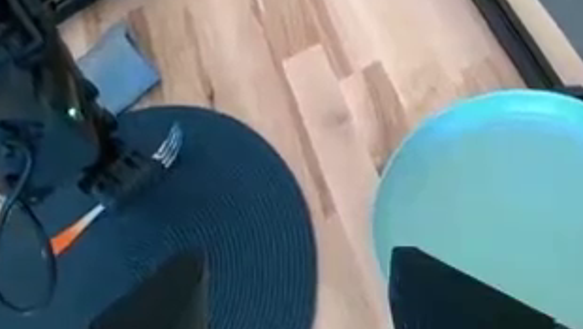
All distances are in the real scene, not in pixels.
### Distance of the spot at (390,10) relative to the spot at (198,207)? Round it.
26 cm

### what depth is the spot at (519,83) at
Round it.
52 cm

### Quick sanity check: the spot at (390,10) more than 80 cm out from the camera? Yes or no?
No

### Is the spot at (239,115) more distant from the camera than 100 cm? Yes or no?
No

### Please tell me the depth of the spot at (525,104) as seen from the camera. Round it.
47 cm

